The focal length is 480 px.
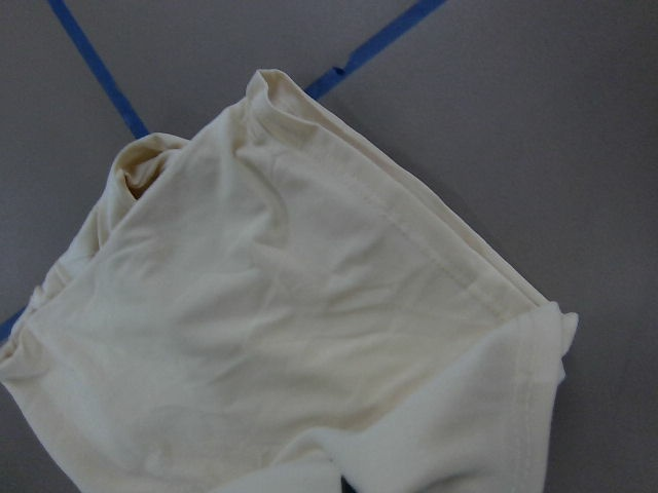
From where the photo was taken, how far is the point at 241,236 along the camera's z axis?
293mm

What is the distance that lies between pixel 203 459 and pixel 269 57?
0.26 metres

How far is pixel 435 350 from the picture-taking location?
0.27 meters

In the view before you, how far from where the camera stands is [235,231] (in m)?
0.29

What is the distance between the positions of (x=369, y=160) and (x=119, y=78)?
0.18 m

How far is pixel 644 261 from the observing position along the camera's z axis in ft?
0.83

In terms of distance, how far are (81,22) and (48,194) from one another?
0.12 m

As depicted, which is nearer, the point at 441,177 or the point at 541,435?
the point at 541,435

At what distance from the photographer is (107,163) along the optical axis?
320mm

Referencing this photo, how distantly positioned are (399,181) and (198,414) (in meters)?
0.19

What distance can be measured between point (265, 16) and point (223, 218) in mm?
126

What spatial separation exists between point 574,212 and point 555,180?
20 mm

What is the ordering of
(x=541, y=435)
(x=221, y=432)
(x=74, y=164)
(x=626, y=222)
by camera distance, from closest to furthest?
(x=541, y=435) → (x=626, y=222) → (x=221, y=432) → (x=74, y=164)

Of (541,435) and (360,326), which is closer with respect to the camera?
(541,435)

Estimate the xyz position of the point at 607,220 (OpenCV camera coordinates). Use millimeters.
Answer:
(149, -13, 255)

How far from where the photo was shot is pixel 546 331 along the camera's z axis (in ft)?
0.71

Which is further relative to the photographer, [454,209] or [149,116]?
[149,116]

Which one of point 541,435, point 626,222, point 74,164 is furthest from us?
point 74,164

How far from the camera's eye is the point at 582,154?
257 mm

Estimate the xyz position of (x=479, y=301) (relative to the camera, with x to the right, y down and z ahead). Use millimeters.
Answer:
(83, 31, 264)

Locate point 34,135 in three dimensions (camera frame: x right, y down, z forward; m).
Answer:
(-0.206, -0.077, 0.330)

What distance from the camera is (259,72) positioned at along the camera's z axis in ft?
0.90

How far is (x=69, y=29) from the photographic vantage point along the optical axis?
0.32 metres
